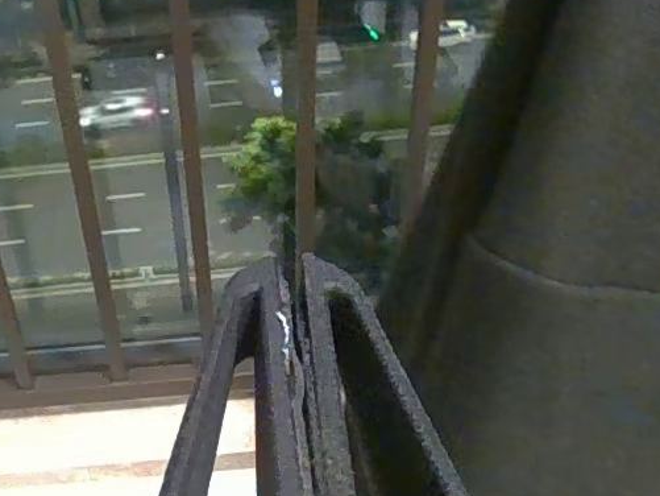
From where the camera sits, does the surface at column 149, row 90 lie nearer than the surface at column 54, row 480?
Yes.

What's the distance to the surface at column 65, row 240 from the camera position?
Roughly 99.8cm.

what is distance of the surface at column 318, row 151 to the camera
Roughly 98.3cm.

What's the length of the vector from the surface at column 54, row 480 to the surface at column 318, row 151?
Roughly 53.2cm.

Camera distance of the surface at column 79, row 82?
Roughly 87.9cm.

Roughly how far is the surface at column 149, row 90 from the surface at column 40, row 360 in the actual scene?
Roughly 41.7cm.

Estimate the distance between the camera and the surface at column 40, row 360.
Roughly 109.7cm.

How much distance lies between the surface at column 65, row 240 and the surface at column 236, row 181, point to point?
Roughly 21.7cm.

